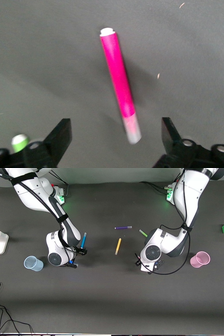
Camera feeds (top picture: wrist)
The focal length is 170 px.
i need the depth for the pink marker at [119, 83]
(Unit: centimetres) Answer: Maybe 17.3 centimetres.
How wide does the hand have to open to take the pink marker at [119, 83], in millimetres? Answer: Maybe 16 millimetres.
